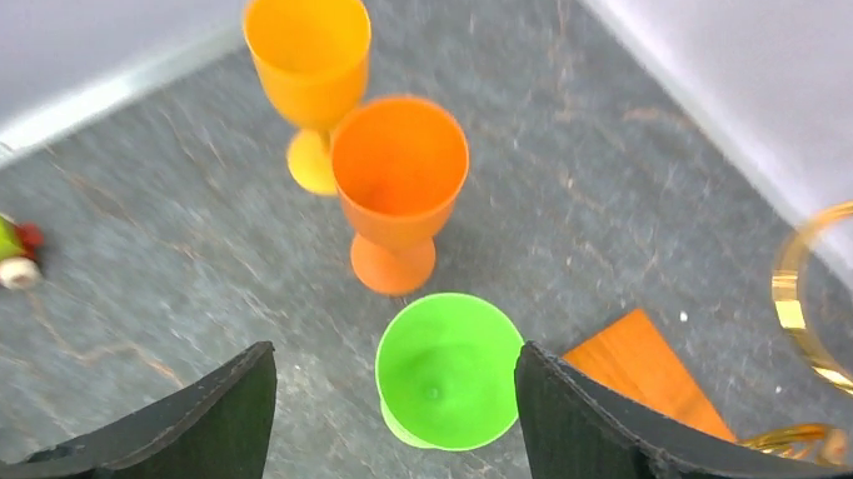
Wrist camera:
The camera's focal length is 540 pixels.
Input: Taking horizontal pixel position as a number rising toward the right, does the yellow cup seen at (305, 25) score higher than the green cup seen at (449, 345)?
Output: no
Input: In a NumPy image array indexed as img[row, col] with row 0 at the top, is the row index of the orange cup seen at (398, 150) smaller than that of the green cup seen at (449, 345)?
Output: yes
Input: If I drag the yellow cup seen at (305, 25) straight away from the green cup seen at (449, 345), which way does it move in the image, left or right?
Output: left
